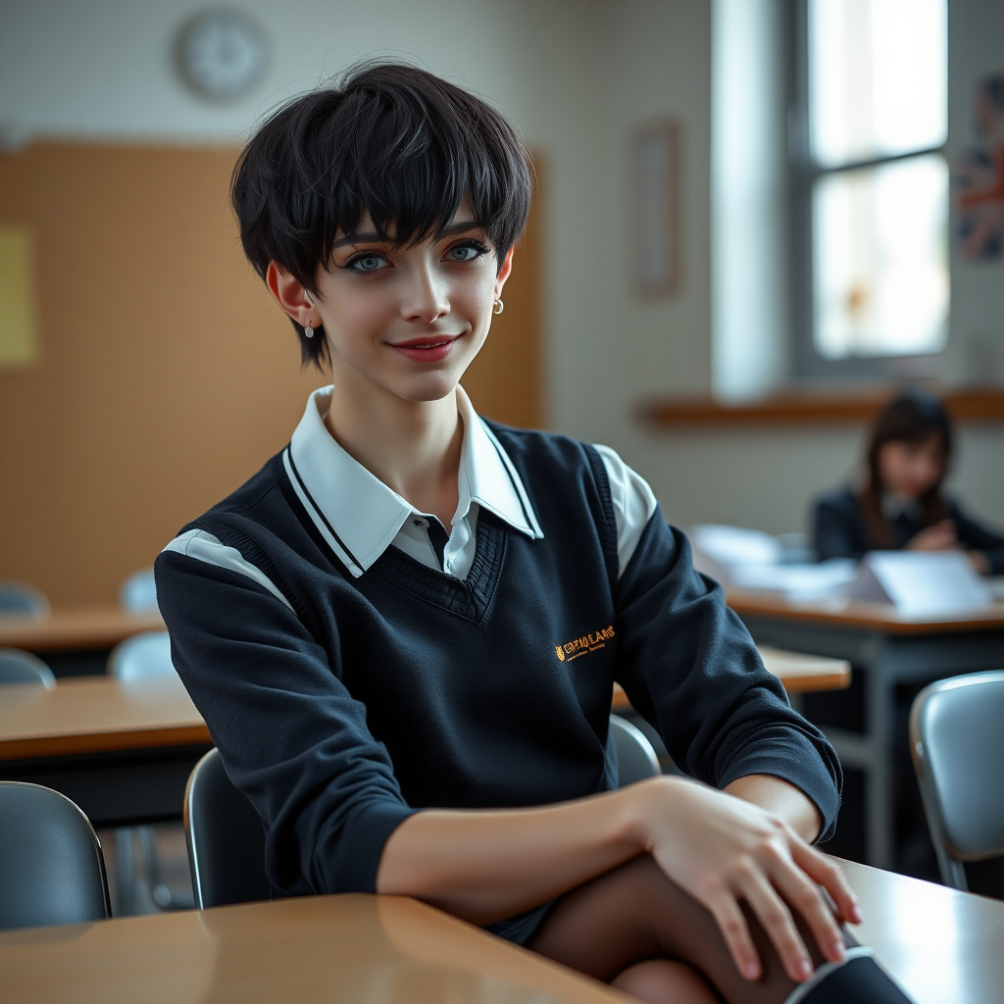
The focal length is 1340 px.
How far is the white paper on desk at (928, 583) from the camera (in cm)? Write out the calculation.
Edges: (847, 590), (987, 589)
Actual span ≈ 29.8 cm
Span in pixels = √((987 - 847)² + (590 - 589)²) = 140 px
Distance = focal length · actual span / span in pixels = 1340 · 29.8 / 140 = 285.2 cm
